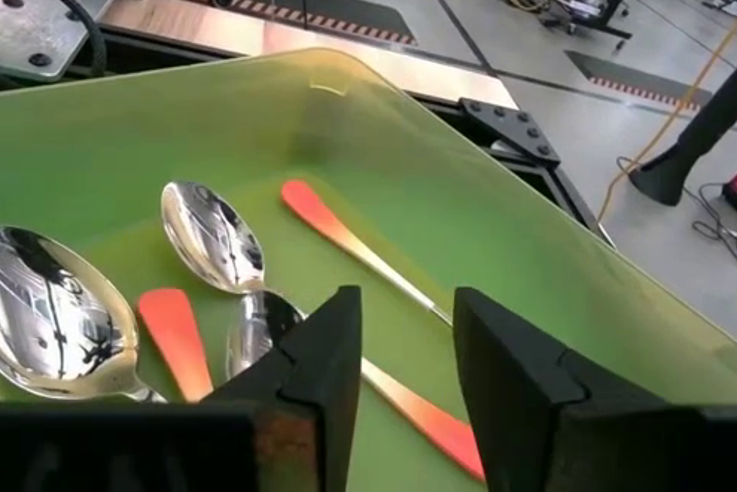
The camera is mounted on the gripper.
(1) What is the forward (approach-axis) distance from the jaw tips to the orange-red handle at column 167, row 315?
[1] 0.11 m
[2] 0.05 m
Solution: [2] 0.05 m
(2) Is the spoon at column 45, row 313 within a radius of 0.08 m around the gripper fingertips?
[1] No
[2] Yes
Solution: [1] No
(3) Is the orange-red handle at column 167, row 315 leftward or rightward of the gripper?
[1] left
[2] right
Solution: [1] left
